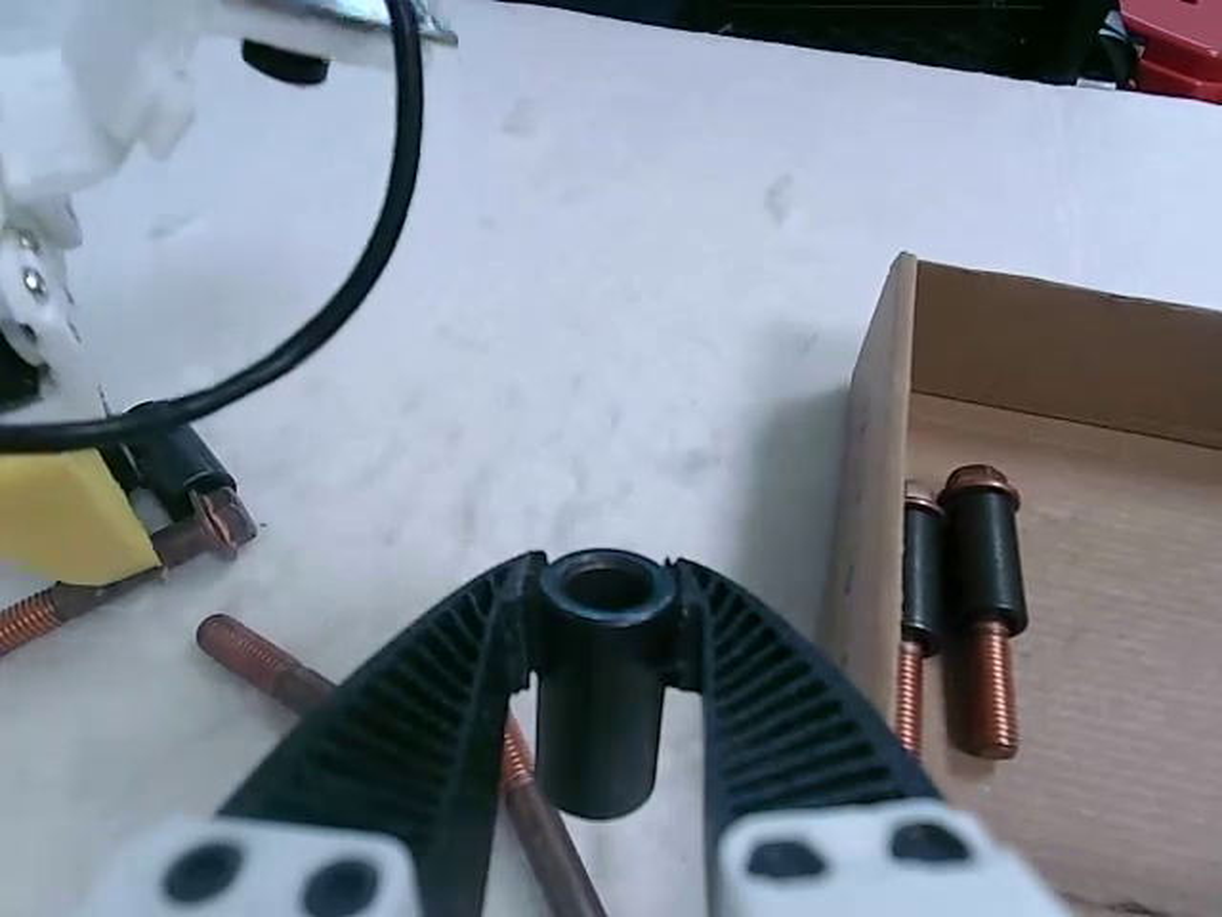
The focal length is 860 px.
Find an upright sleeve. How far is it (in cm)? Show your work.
Position in the image: (606, 709)
Endpoints: (614, 551), (614, 818)
Span in the image = 818 - 551 = 267 px
Actual span ≈ 4.2 cm
Depth = focal length · actual span / span in the image = 860 · 4.2 / 267 = 13.5 cm
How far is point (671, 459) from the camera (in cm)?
25.4
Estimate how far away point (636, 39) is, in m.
0.41
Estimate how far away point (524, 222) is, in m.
0.32
